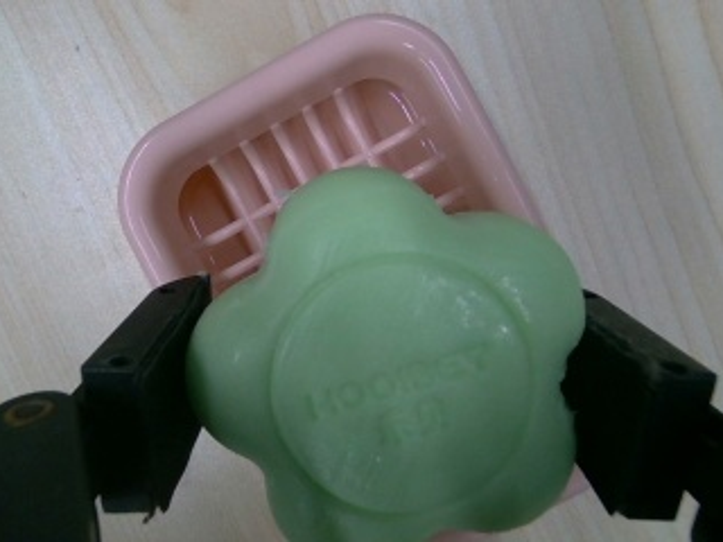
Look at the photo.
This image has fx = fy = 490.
distance camera the green soap near (385, 366)
I need it in mm.
The green soap near (385, 366) appears at a camera distance of 69 millimetres.
How far off is the pink dish near (181, 193) from whoever took this picture? I need it in mm.
Along the camera's viewing axis, the pink dish near (181, 193) is 119 millimetres out.
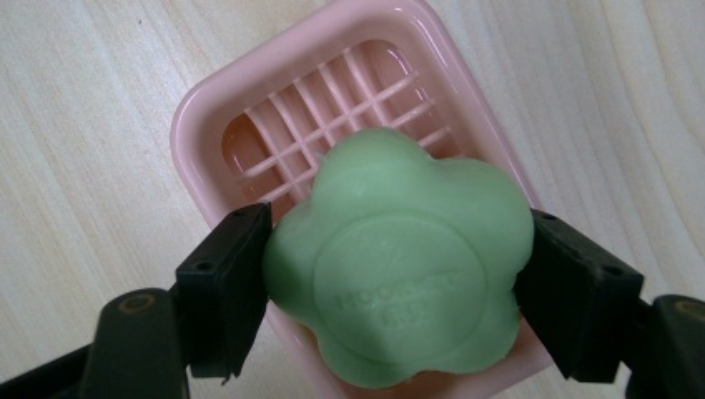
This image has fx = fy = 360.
distance camera the green flower-shaped soap near (399, 256)
I need it in mm.
The green flower-shaped soap near (399, 256) appears at a camera distance of 68 millimetres.
How far off is point (389, 125) from whoever took this picture? I need it in mm.
Along the camera's viewing axis, point (389, 125) is 119 millimetres out.
